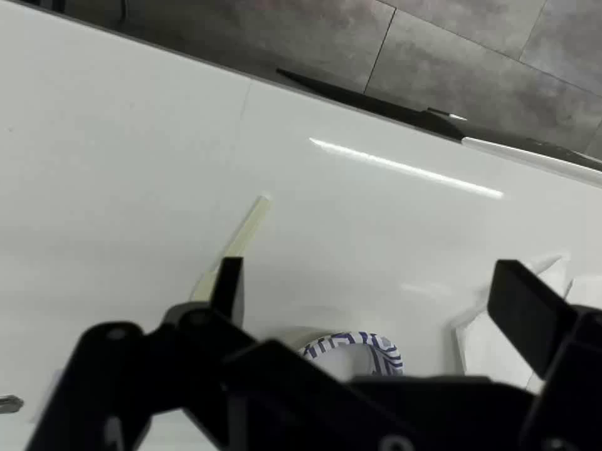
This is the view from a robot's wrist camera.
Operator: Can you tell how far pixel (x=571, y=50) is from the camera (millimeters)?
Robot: 1224 millimeters.
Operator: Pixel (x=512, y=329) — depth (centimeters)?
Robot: 14.7 centimeters.
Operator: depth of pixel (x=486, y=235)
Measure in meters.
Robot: 0.499 meters.
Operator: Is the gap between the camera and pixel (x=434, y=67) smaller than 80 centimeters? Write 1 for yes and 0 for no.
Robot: 0
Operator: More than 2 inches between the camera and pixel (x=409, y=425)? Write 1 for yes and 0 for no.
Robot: 1
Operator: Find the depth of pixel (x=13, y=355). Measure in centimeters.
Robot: 38.6 centimeters.
